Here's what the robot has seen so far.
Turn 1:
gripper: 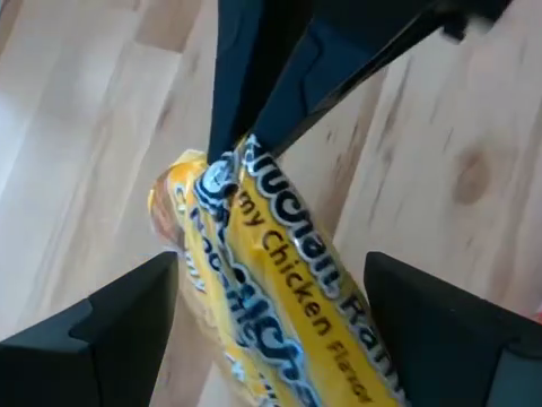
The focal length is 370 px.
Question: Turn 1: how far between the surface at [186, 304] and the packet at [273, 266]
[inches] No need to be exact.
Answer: 6

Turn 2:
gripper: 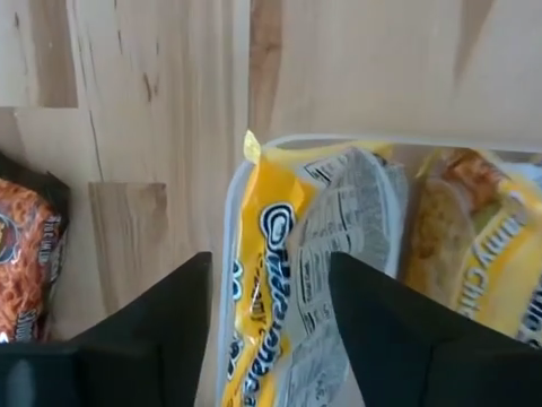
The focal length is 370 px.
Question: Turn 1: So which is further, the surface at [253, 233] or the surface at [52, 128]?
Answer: surface at [52, 128]

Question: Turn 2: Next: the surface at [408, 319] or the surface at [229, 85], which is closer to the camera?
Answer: surface at [408, 319]

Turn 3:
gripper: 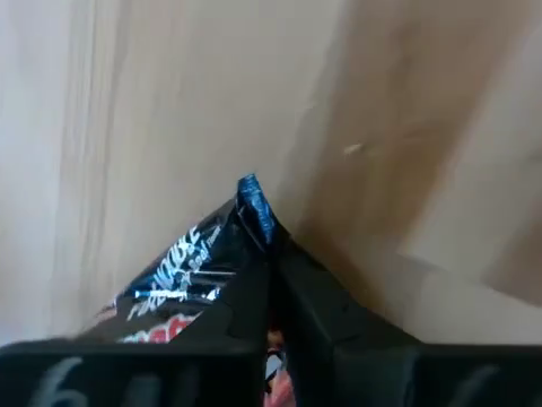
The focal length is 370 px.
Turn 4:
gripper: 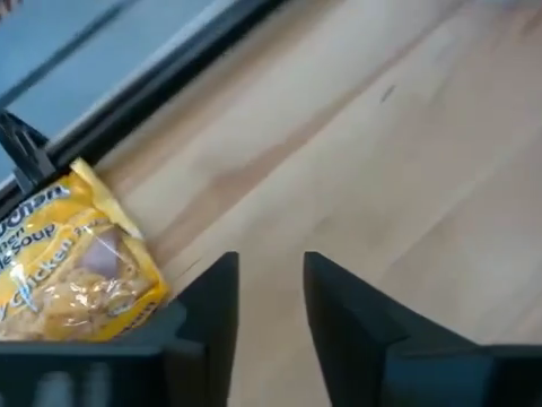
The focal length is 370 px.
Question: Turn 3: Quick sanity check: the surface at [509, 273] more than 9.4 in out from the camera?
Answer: no

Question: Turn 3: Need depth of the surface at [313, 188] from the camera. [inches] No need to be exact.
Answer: 5

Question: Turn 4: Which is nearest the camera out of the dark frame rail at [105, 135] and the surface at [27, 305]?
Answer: surface at [27, 305]

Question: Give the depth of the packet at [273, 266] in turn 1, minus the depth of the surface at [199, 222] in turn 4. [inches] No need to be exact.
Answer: -5

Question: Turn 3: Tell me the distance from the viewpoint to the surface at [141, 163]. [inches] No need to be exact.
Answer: 5

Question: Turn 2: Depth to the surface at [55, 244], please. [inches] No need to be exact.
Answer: 7

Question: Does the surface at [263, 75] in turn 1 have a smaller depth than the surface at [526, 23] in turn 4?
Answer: yes

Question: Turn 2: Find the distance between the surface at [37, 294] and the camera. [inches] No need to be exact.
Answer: 7

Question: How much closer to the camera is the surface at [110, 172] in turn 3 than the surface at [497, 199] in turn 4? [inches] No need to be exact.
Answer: 3

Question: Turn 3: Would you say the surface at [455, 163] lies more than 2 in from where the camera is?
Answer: yes

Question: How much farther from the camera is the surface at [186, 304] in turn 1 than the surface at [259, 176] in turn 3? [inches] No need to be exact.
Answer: 4

